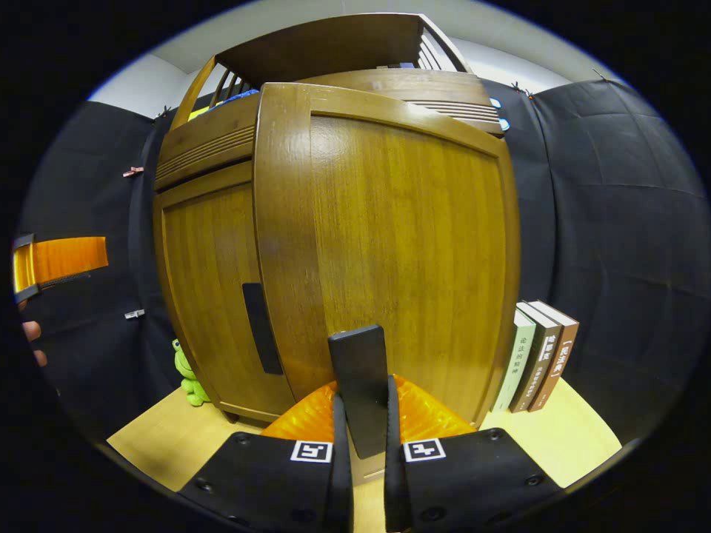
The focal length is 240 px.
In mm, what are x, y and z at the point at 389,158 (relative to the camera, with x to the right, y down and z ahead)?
(24, -86, 150)

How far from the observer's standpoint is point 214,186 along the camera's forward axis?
27.5 cm

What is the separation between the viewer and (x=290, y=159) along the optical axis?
117mm

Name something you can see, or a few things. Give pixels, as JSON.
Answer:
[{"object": "bench", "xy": [556, 437]}]

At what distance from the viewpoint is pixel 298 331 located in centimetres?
13.3

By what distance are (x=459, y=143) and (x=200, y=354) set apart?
0.530 metres

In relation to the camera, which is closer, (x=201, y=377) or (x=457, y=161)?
(x=457, y=161)

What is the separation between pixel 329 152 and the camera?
130mm

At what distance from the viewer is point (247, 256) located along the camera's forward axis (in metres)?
0.290

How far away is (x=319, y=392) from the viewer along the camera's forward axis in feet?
0.382

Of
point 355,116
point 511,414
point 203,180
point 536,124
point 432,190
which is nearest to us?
point 355,116

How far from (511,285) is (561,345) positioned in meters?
0.252

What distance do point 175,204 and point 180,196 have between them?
21 mm

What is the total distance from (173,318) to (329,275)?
39.3cm

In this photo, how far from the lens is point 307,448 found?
6.1 centimetres

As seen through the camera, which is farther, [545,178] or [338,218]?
[545,178]

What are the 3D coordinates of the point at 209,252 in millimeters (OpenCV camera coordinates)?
(-214, -25, 298)

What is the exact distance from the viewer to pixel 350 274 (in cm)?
14.6
